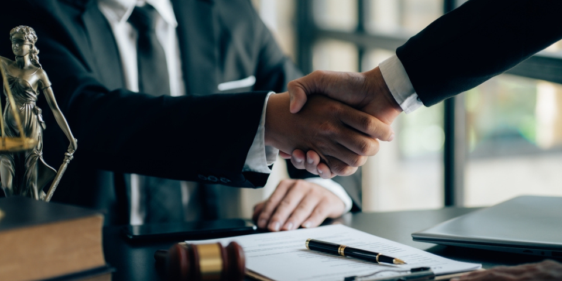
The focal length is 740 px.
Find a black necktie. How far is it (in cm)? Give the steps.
Position in the image: (155, 85)
Edges: (146, 6), (162, 222)
Size in the image = √((162 − 146)² + (222 − 6)²) = 217 px
Actual size ≈ 41.0 cm
Distance from the camera = focal length × actual size / size in the image = 740 × 41.0 / 217 = 139.8 cm
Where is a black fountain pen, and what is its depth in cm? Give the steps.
Position in the image: (350, 252)
Edges: (304, 243), (405, 263)
Size in the image = √((405 − 304)² + (263 − 243)²) = 103 px
Actual size ≈ 12.8 cm
Distance from the camera = focal length × actual size / size in the image = 740 × 12.8 / 103 = 92.0 cm
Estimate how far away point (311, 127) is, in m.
1.137
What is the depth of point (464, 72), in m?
1.064
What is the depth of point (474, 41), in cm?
105.1
